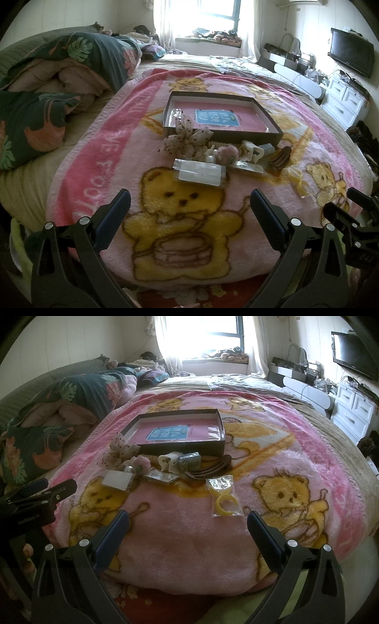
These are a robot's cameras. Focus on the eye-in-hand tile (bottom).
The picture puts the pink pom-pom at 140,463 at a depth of 0.276 m.
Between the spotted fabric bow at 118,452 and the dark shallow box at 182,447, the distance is 0.158 m.
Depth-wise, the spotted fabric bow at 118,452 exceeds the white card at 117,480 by 0.047 m.
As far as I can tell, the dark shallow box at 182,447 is 0.332 m from the camera.
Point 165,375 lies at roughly 1.412 m from the camera.
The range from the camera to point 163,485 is 0.272 m.
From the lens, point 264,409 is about 0.559 m away.
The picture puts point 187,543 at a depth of 0.194 m.
